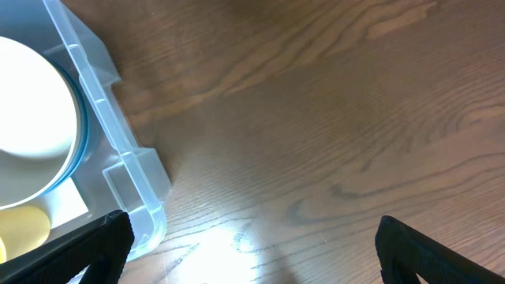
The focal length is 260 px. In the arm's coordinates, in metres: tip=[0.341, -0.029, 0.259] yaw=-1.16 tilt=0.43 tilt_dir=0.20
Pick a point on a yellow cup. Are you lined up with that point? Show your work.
Yellow cup: pixel (25, 224)
Going straight down, the gripper lands at: (233, 163)
Error right in the image ≈ -0.245 m
Error up in the image ≈ -0.066 m
Image right, in the arm's axes = (cos(yaw), sin(yaw)) = (cos(-1.16), sin(-1.16)) = (0.399, -0.917)
Image up, in the arm's axes = (-sin(yaw), cos(yaw)) = (0.917, 0.399)
Move = error right × image right + error up × image up = -0.245 × (0.399, -0.917) + (-0.066) × (0.917, 0.399) = (-0.158, 0.198) m
Target = tip + move = (0.341, -0.029) + (-0.158, 0.198) = (0.183, 0.169) m
Length of the move = √((-0.158)² + 0.198²) = 0.253 m
Lined up (within 0.02 m)? 0.253 ≥ 0.02, so no
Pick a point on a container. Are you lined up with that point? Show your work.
Container: pixel (120, 178)
Going straight down, the gripper lands at: (233, 163)
Error right in the image ≈ -0.153 m
Error up in the image ≈ -0.019 m
Image right, in the arm's axes = (cos(yaw), sin(yaw)) = (cos(-1.16), sin(-1.16)) = (0.399, -0.917)
Image up, in the arm's axes = (-sin(yaw), cos(yaw)) = (0.917, 0.399)
Move = error right × image right + error up × image up = -0.153 × (0.399, -0.917) + (-0.019) × (0.917, 0.399) = (-0.078, 0.133) m
Target = tip + move = (0.341, -0.029) + (-0.078, 0.133) = (0.263, 0.104) m
Length of the move = √((-0.078)² + 0.133²) = 0.154 m
Lined up (within 0.02 m)? 0.154 ≥ 0.02, so no
